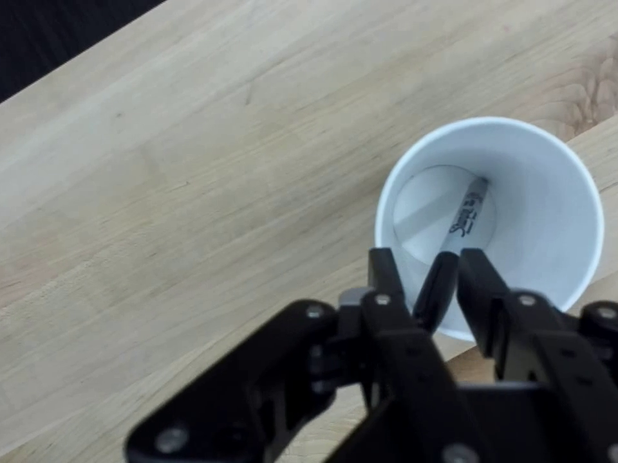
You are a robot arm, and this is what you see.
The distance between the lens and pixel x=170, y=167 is 30 centimeters.
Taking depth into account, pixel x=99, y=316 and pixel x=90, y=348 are 2 centimeters apart.
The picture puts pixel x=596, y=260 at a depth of 18 centimeters.
